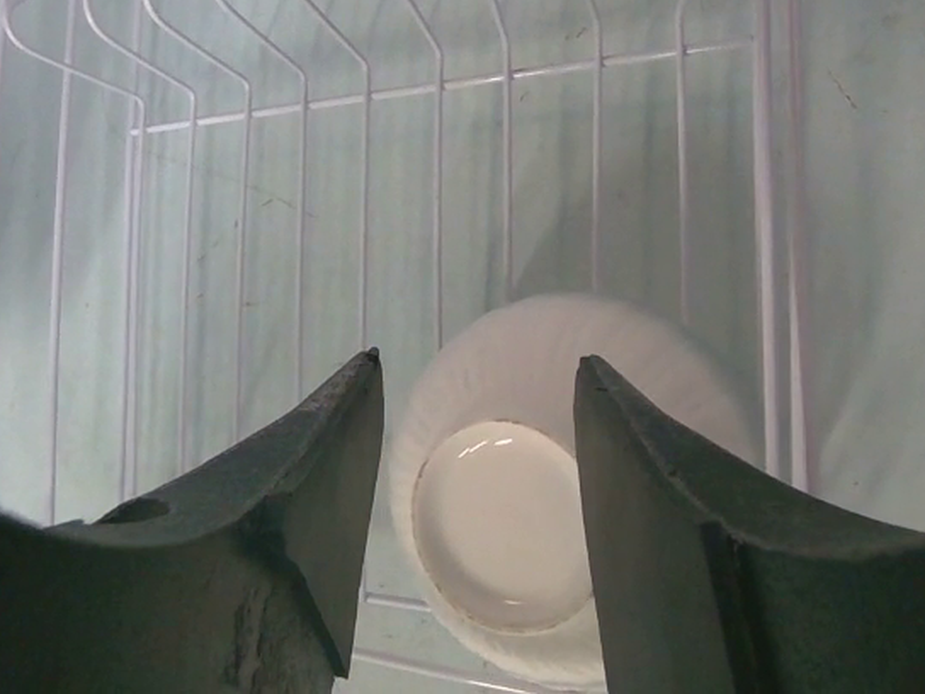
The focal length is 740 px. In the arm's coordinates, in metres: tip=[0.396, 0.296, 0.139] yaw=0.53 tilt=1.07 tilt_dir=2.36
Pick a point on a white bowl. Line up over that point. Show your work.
White bowl: pixel (480, 456)
Spot straight below the gripper: (539, 370)
Gap right in the image ≈ -0.016 m
Gap up in the image ≈ -0.022 m
Image right, in the arm's axes = (cos(yaw), sin(yaw)) = (cos(0.53), sin(0.53)) = (0.863, 0.506)
Image up, in the arm's axes = (-sin(yaw), cos(yaw)) = (-0.506, 0.863)
Move = gap right · image right + gap up · image up = -0.016 · (0.863, 0.506) + (-0.022) · (-0.506, 0.863) = (-0.003, -0.027) m
Target = tip + move = (0.396, 0.296) + (-0.003, -0.027) = (0.393, 0.269) m
Distance to move = √((-0.003)² + (-0.027)²) = 0.027 m
Lined up already (within 0.02 m)? 0.027 ≥ 0.02, so no
